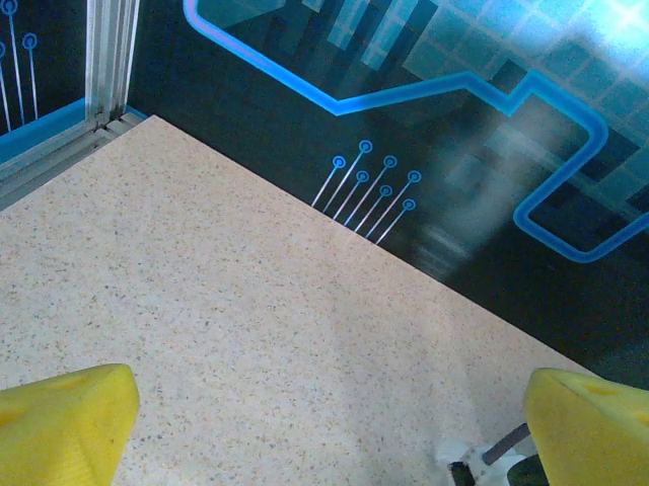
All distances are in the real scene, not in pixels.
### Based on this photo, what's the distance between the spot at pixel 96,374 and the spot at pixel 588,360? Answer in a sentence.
Measured point to point, the spot at pixel 96,374 and the spot at pixel 588,360 are 0.727 m apart.

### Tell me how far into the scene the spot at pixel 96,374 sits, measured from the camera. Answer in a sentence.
The distance from the camera to the spot at pixel 96,374 is 0.083 m.

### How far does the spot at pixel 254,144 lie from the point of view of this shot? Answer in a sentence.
The spot at pixel 254,144 sits 0.541 m from the camera.

